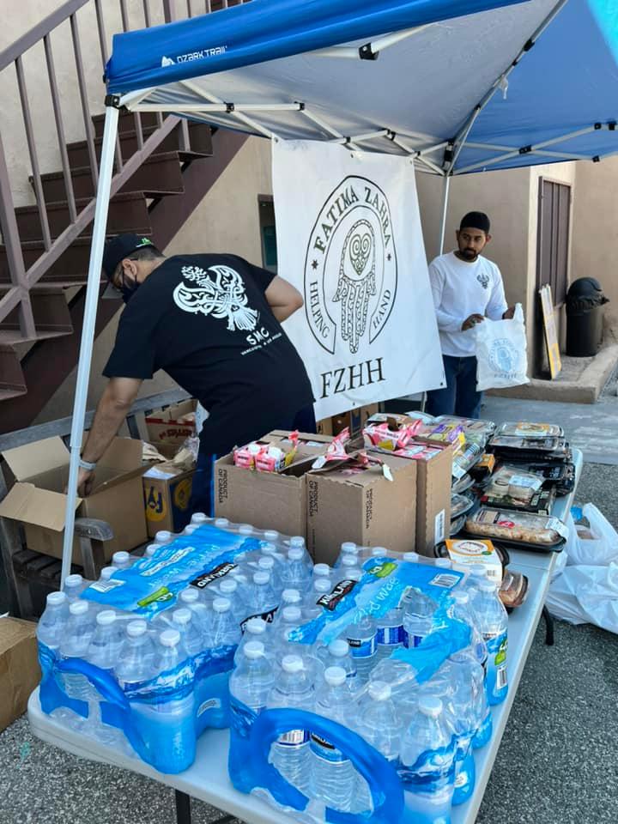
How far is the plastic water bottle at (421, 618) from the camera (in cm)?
134.0
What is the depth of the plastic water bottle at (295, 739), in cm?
110.2
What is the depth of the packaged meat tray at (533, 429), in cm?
306.2
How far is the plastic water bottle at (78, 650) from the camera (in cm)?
134.4
